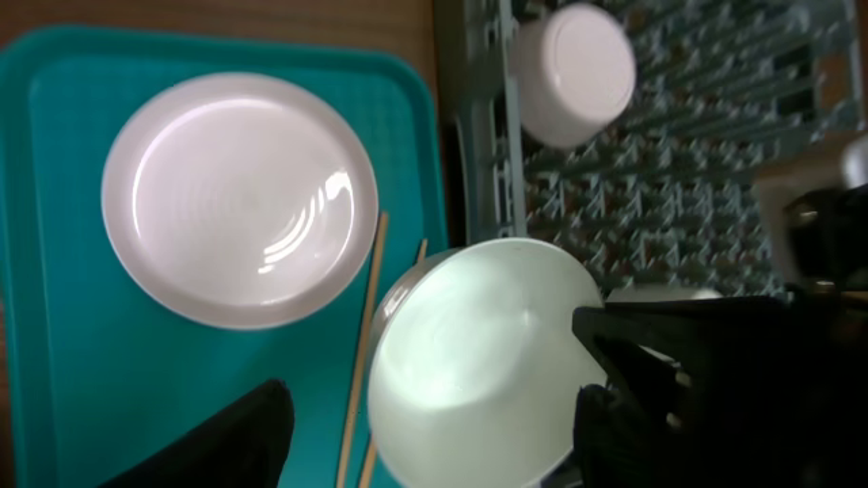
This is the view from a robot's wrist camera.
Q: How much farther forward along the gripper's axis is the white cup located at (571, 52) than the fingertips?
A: Around 311 millimeters to go.
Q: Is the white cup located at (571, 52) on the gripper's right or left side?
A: The answer is right.
